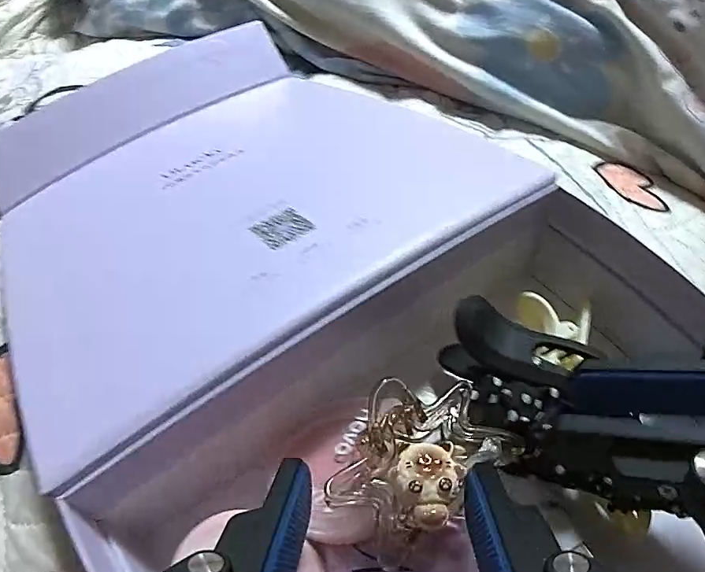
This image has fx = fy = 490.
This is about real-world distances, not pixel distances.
Prompt: distance from pixel x=213, y=150 to pixel x=267, y=538?
Response: My estimate is 20.8 cm.

Prompt: How far is pixel x=267, y=538 from where the picture was taken?
Response: About 8.4 cm.

Prompt: Relative to the camera, is pixel x=225, y=344 farther off than pixel x=213, y=150? (Y/N)
Response: N

Prompt: Depth check: which is nearer the camera, pixel x=270, y=506 or pixel x=298, y=125?
Response: Looks like pixel x=270, y=506.

Prompt: Is the distance from the camera to pixel x=504, y=136 smaller than the distance from the camera to pixel x=446, y=163? (Y/N)
Response: N

